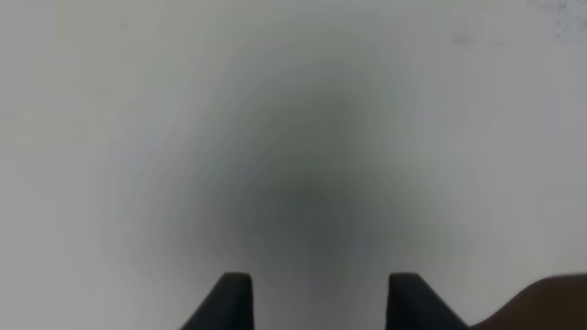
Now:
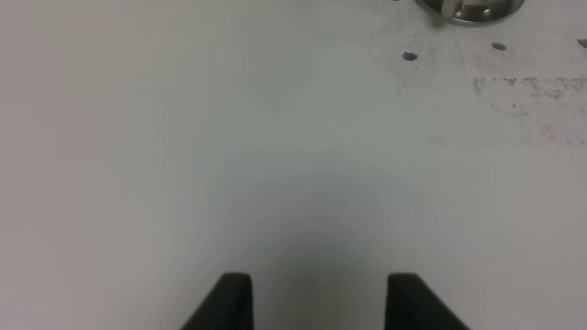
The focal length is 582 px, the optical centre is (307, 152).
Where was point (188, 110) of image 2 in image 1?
[188, 1]
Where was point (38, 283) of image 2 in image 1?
[44, 193]
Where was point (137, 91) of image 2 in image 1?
out of view
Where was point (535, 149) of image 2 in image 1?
[570, 49]
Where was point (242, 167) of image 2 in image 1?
[250, 70]
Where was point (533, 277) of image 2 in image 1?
[553, 191]
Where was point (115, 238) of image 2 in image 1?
[119, 146]
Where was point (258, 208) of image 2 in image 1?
[267, 115]
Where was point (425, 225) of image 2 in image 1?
[444, 135]
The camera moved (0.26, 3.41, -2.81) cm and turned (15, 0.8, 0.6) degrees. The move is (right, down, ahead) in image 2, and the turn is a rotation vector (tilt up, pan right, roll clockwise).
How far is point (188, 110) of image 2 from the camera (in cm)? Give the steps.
Same point in image 1: (188, 1)
Lens distortion: small
With the camera's turn undone = (188, 1) rotated by (-15, -0.8, -0.6) degrees = (183, 158)
Disparity in y = 158 − 110 = 48 px
Pixels from centre = 158 − 152 = 6 px
Depth = (focal length × move down − pixels from centre × move ahead) / disparity = (582 × 3.41 − 6 × (-2.81)) / 48 = (1984.62 − (-16.86)) / 48 = 2001.48 / 48 = 41.7 cm
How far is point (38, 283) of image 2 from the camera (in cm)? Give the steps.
Same point in image 1: (44, 193)
Lens distortion: small
With the camera's turn undone = (44, 193) rotated by (-15, -0.8, -0.6) degrees = (20, 357)
Disparity in y = 357 − 283 = 74 px
Pixels from centre = 357 − 152 = 205 px
Depth = (focal length × move down − pixels from centre × move ahead) / disparity = (582 × 3.41 − 205 × (-2.81)) / 74 = (1984.62 − (-576.05)) / 74 = 2560.67 / 74 = 34.6 cm
